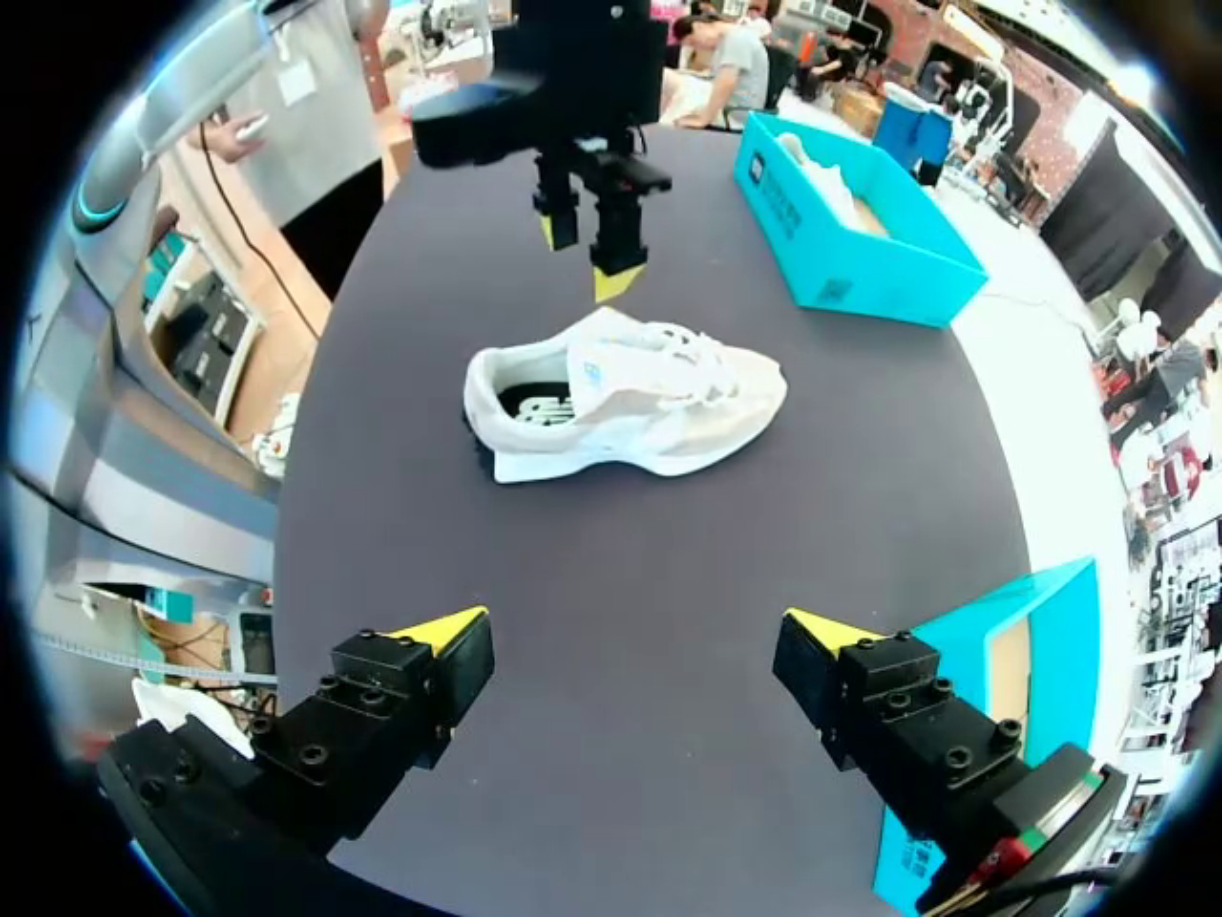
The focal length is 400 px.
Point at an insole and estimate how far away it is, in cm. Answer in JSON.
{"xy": [537, 402], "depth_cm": 33.7}
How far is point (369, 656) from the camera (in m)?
0.06
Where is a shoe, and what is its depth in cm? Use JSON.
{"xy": [655, 396], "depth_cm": 29.0}
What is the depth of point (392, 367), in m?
0.39
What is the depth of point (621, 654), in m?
0.31
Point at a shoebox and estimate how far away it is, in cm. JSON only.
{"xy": [905, 268], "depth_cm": 37.8}
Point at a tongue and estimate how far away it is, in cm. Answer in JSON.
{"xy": [604, 367], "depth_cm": 29.6}
